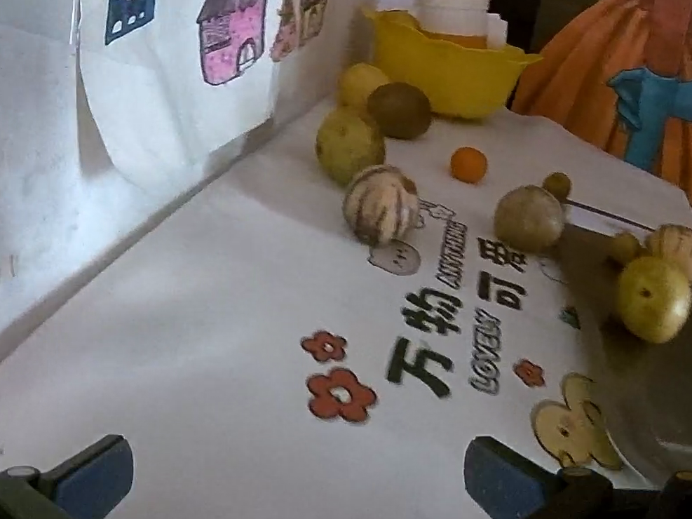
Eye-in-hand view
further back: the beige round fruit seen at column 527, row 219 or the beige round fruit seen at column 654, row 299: the beige round fruit seen at column 527, row 219
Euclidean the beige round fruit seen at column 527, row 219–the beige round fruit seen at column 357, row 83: 25.5 cm
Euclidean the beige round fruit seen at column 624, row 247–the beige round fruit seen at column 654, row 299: 11.5 cm
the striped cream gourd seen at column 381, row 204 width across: 4.7 cm
